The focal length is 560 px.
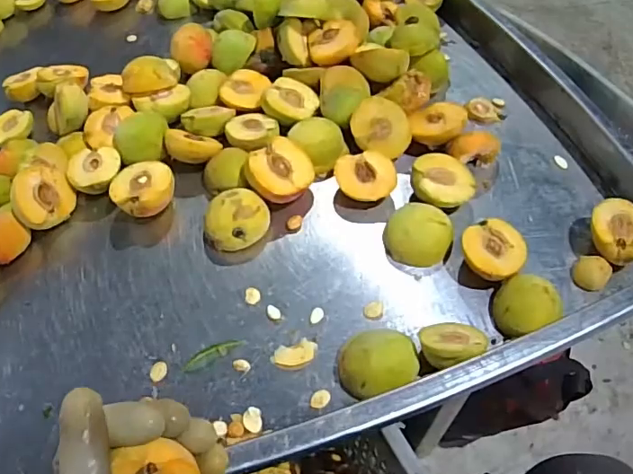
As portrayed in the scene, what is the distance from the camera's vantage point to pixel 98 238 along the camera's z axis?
53.7cm

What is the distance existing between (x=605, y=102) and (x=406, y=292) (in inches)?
26.86

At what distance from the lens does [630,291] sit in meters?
0.419

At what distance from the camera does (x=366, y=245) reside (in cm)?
52.4

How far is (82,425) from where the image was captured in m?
0.249

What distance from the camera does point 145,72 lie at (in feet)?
1.970

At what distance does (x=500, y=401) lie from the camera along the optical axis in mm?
658

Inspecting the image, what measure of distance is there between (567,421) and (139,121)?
779 mm

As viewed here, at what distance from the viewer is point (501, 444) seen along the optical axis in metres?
0.803

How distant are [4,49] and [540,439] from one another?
113.9 centimetres

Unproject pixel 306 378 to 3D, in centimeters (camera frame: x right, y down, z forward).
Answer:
(-0.6, 11.5, 44.4)

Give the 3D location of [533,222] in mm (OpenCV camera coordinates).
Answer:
(223, -19, 537)

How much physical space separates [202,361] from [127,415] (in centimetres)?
19.2

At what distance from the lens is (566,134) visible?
60.9 centimetres

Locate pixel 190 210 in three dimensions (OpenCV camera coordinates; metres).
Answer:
(-0.128, -0.028, 0.554)

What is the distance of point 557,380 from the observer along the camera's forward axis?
0.632 metres
